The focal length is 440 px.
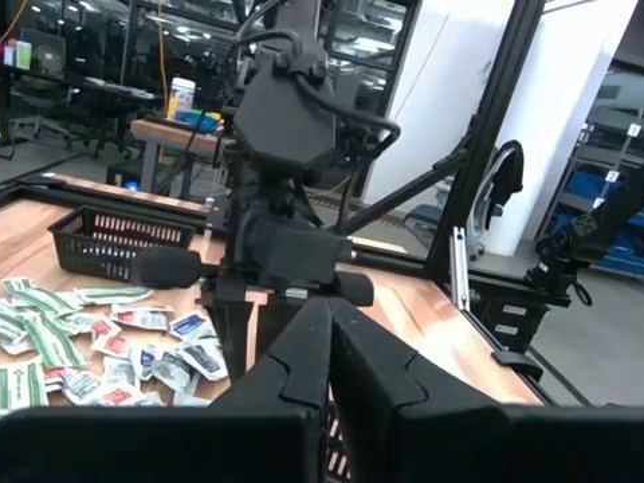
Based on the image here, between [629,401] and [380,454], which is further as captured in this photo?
[629,401]

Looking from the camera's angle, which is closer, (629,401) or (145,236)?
(145,236)

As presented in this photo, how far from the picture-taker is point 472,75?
11.985ft

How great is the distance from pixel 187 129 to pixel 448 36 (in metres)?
2.675

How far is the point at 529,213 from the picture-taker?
3642mm

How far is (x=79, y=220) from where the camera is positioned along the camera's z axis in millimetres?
549

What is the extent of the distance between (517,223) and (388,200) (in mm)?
3251

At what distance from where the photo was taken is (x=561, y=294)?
2.786 feet

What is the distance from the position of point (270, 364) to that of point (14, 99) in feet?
14.488

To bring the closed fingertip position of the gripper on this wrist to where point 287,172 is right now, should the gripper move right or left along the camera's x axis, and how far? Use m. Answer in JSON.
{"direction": "left", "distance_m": 0.024}

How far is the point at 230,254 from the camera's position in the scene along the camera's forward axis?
0.306 meters

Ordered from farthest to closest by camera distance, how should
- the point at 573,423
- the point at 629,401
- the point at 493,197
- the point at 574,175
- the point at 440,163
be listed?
1. the point at 574,175
2. the point at 493,197
3. the point at 629,401
4. the point at 440,163
5. the point at 573,423

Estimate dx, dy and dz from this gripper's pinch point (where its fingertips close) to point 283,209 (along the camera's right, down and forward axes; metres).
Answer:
(-0.028, -0.042, 0.187)

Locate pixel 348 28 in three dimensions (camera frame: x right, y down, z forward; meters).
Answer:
(0.221, -1.849, 3.807)

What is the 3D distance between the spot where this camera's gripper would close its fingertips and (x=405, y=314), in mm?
543

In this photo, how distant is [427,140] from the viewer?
3.791m

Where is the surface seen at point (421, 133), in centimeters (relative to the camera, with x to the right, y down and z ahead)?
(84.1, -91.8, 377.2)

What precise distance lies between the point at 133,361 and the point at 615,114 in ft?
14.713

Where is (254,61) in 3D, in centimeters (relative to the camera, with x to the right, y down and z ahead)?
(-4.6, -12.0, 28.8)

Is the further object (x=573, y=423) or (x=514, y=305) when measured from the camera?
(x=514, y=305)

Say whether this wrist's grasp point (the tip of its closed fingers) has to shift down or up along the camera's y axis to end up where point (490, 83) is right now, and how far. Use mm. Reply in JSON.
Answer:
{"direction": "up", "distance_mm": 269}

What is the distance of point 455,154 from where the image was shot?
73.5 centimetres

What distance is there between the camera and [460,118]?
375.3 centimetres

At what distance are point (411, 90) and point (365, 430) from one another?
12.848ft

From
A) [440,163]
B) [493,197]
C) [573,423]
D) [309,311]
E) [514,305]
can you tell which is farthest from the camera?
[493,197]

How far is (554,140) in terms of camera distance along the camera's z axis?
11.676 ft

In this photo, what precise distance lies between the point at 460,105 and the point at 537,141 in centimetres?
66.3
